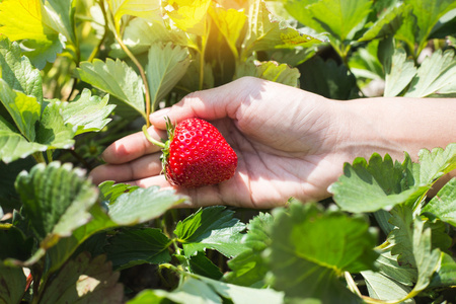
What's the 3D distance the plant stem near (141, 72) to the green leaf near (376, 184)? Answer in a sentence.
In the real scene, the plant stem near (141, 72) and the green leaf near (376, 184) are separated by 7.4 inches, point to point.
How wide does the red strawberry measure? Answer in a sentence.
From the image, the width of the red strawberry is estimated at 1.8 inches.
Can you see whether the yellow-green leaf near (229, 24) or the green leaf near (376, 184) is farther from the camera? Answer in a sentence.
Of the two, the yellow-green leaf near (229, 24) and the green leaf near (376, 184), the farther is the yellow-green leaf.
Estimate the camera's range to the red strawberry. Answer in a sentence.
From the lens, the red strawberry is about 16.6 inches away.
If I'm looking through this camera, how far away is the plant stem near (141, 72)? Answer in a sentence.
The plant stem near (141, 72) appears at a camera distance of 17.7 inches.
